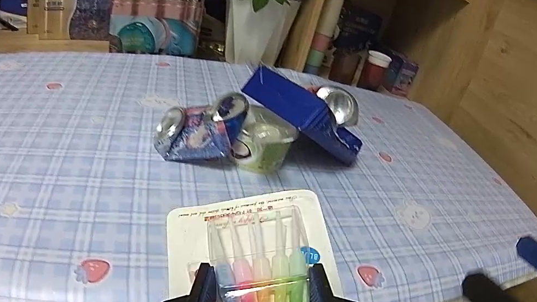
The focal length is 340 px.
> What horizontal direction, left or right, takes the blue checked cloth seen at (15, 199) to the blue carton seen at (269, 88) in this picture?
Right
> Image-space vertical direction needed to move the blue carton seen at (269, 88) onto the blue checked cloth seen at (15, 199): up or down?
Down
